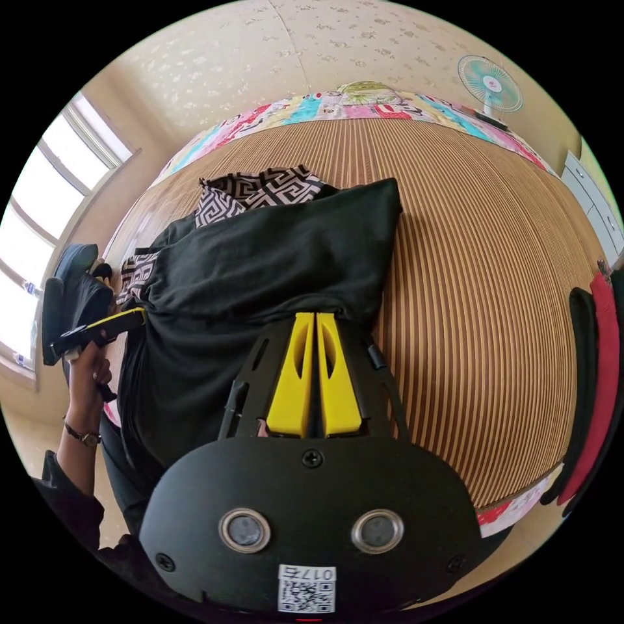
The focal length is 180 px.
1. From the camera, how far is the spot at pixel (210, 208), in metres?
0.273 metres
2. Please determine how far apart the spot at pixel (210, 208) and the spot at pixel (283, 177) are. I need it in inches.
5.8 inches
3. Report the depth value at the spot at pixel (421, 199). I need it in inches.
8.3 inches
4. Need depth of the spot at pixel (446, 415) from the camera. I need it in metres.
0.127 metres
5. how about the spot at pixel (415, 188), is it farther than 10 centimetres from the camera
yep
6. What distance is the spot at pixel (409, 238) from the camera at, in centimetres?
19.2 centimetres
